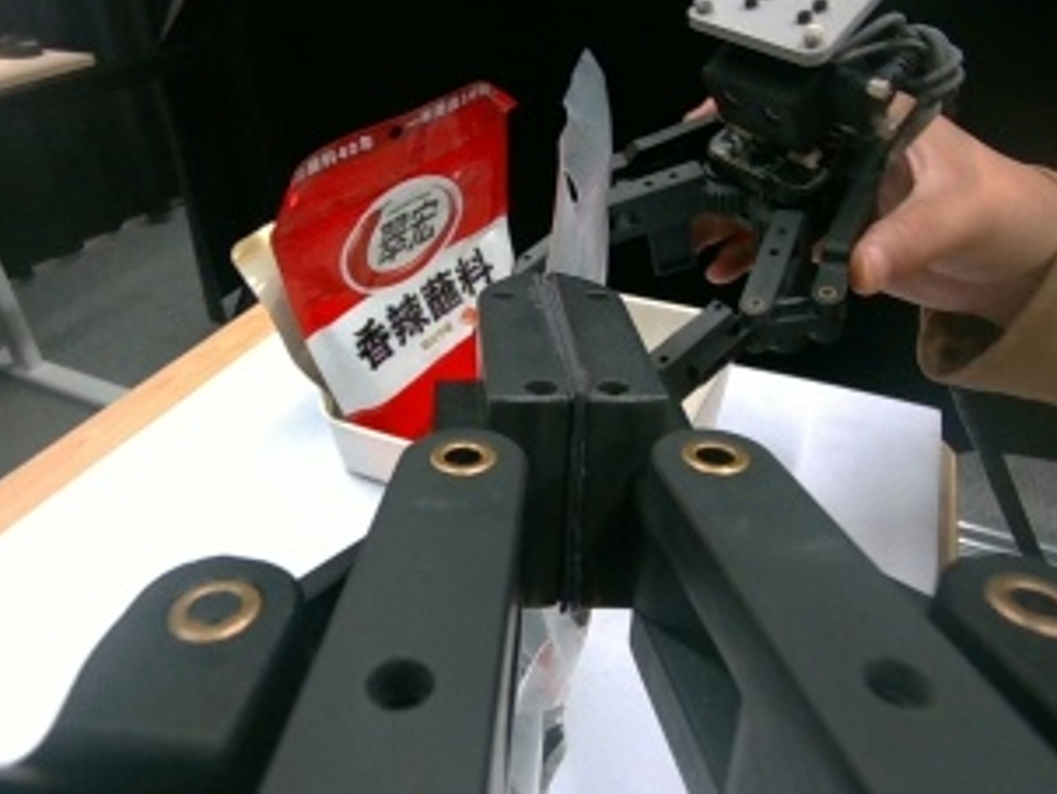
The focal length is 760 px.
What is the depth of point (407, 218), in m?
0.425
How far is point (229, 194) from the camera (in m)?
1.478
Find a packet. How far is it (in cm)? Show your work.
Position in the image: (393, 246)
Endpoints: (392, 120), (392, 431)
Size in the image = 431 - 120 = 311 px
Real size ≈ 18.0 cm
Distance = focal length · real size / size in the image = 760 · 18.0 / 311 = 44.0 cm
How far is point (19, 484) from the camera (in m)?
0.513
